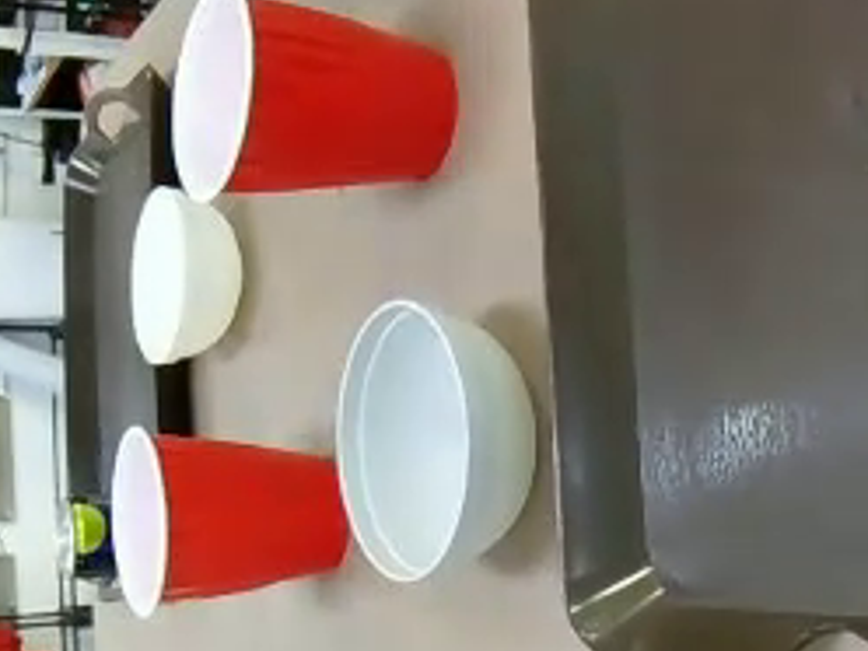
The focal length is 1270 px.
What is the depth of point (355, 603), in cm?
66.1
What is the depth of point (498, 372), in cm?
47.9
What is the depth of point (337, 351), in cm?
67.1
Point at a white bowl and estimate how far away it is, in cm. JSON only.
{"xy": [187, 271], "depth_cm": 74.5}
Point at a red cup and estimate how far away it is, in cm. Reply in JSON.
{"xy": [295, 96], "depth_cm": 49.7}
